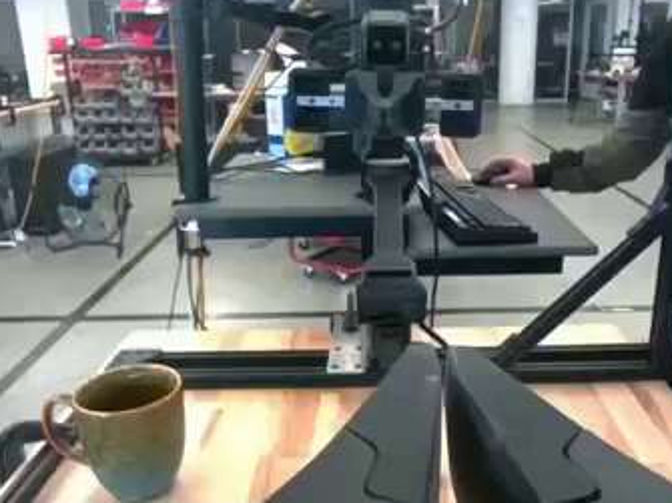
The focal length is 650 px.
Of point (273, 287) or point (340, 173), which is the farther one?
point (273, 287)

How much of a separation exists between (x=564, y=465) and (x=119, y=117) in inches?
193.64

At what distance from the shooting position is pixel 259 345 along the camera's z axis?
36.95 inches

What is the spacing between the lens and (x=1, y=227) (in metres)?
3.901

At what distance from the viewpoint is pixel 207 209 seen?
123.0 cm

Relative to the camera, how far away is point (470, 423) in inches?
3.29

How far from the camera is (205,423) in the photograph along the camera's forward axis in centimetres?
78.2

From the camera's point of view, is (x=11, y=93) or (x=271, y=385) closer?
(x=271, y=385)

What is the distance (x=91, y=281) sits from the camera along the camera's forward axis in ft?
10.659

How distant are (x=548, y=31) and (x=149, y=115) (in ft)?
9.112

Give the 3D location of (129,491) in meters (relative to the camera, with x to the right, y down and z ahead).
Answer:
(-0.201, 0.235, 0.644)

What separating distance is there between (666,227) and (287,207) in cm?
67.8

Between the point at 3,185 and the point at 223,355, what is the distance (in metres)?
3.478

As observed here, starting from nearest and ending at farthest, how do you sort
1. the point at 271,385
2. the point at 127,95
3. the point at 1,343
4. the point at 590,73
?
the point at 271,385 < the point at 1,343 < the point at 590,73 < the point at 127,95

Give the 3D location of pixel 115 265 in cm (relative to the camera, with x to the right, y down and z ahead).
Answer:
(-112.6, 7.3, 341.9)

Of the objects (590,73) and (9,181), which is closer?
(9,181)

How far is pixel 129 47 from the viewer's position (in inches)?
178.10

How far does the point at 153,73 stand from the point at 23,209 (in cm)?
136.0

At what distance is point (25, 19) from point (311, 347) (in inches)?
178.53

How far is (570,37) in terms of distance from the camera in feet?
13.563

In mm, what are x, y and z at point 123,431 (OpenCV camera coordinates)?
(-196, 167, 613)

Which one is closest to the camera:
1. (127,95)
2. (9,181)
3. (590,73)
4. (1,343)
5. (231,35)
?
(231,35)

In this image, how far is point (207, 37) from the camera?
124.0 centimetres
